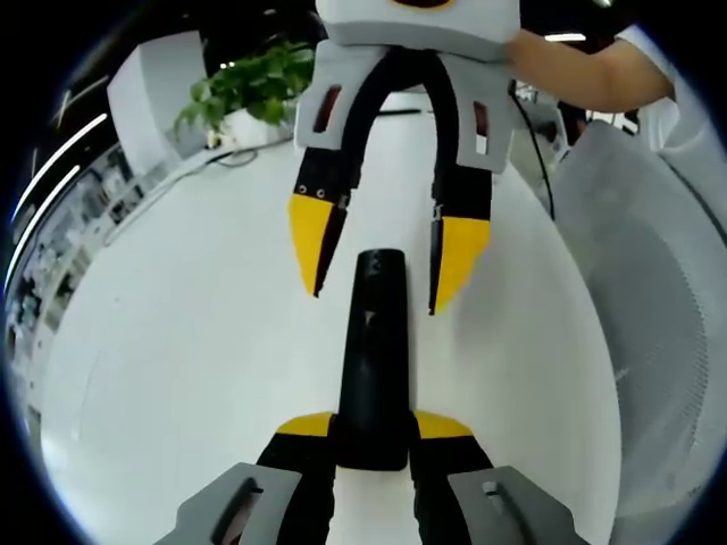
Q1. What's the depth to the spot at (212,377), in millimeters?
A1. It's roughly 145 mm from the lens.

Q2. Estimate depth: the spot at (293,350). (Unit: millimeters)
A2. That's 158 mm.

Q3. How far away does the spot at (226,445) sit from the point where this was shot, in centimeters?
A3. Close to 11.5 cm.

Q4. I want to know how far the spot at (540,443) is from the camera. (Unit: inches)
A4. Somewhere near 4.0 in.

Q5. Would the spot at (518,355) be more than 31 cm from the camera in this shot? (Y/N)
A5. N

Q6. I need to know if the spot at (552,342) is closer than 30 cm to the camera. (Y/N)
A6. Y

